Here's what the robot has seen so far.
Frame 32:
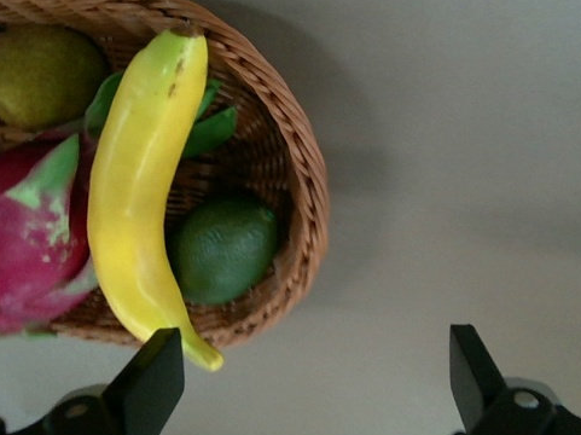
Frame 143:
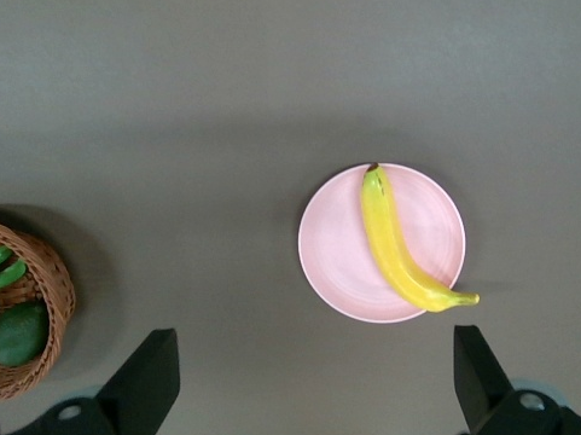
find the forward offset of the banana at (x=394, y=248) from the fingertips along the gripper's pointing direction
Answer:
about 36.3 centimetres
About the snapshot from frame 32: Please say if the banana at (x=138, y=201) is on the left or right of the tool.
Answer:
left
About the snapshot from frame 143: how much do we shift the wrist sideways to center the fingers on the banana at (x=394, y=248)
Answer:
6.8 centimetres to the right
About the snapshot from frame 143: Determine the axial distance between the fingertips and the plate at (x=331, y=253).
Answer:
about 40.1 centimetres
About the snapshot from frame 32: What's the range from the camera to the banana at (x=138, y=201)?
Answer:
about 24.3 centimetres
